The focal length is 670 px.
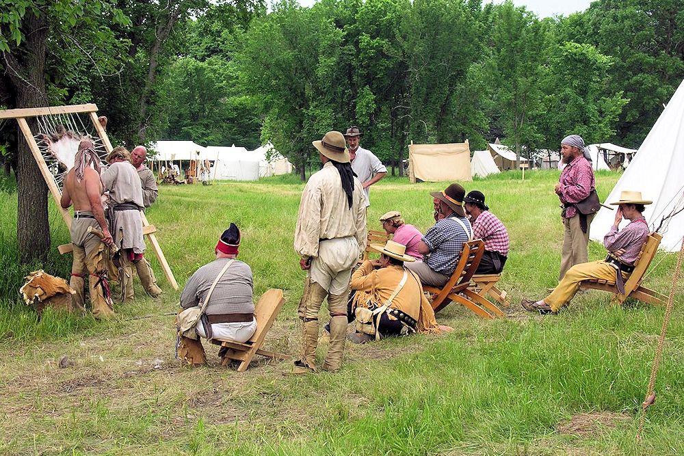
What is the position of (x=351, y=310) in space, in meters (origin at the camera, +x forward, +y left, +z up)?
(6.42, -0.09, -0.79)

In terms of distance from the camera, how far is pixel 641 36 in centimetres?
4453

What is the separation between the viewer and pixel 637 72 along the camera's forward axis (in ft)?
149

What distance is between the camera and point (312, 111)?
35688 mm

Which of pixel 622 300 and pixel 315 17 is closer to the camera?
pixel 622 300

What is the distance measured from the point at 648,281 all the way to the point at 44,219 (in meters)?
7.44

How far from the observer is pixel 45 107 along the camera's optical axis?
7953 millimetres

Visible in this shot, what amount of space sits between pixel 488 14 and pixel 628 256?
40.6m

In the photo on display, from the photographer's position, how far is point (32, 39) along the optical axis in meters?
7.83

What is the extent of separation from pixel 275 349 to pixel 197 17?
12.8 m

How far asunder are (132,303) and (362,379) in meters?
3.94

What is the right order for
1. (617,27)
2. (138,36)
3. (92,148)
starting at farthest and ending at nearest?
(617,27)
(138,36)
(92,148)

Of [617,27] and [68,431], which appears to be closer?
[68,431]

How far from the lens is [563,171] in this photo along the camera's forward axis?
773 centimetres

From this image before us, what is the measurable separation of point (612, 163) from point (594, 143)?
7.19ft

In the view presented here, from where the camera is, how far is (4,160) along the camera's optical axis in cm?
1873

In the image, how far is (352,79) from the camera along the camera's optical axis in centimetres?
3794

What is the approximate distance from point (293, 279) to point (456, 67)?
31429mm

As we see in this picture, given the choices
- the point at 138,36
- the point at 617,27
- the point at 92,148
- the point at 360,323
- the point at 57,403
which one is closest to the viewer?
the point at 57,403

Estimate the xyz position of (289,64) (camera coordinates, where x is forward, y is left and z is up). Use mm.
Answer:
(35438, 2767, 8643)

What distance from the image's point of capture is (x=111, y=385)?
5242 mm

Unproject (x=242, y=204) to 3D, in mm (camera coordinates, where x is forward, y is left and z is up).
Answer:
(16875, 2506, 603)

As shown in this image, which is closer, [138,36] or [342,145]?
[342,145]
